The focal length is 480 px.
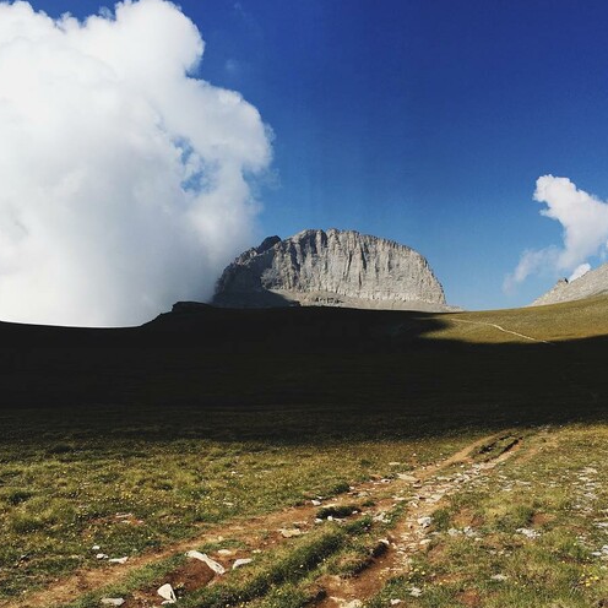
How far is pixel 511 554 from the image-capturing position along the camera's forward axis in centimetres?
1432

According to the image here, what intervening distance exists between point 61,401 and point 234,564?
205 ft

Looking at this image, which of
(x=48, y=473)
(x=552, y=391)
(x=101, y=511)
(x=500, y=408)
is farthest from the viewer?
(x=552, y=391)

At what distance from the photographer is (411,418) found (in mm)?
48891

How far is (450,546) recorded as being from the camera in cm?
1547

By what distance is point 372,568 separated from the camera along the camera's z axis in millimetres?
14337

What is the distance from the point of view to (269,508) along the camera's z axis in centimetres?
2090

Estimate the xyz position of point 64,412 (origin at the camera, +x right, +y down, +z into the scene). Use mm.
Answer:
(-27520, 12650, 55024)

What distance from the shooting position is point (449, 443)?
3813 cm

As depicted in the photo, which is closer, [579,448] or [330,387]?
[579,448]

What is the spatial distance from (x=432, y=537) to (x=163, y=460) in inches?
800

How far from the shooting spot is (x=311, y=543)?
51.4 feet

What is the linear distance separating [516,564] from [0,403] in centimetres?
7096

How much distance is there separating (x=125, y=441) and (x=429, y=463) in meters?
23.4

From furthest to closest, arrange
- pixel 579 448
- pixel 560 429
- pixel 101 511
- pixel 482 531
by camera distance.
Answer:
pixel 560 429 → pixel 579 448 → pixel 101 511 → pixel 482 531

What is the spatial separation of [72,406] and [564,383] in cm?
7136

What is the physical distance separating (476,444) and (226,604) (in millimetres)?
29810

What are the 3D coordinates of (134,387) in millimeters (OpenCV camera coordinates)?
(-27730, 13987, 78188)

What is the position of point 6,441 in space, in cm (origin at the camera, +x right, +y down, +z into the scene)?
(-2334, 1096, 3762)

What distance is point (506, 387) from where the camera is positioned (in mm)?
70425

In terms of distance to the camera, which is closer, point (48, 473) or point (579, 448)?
point (48, 473)

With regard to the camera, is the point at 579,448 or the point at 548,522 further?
the point at 579,448

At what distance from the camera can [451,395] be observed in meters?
65.1
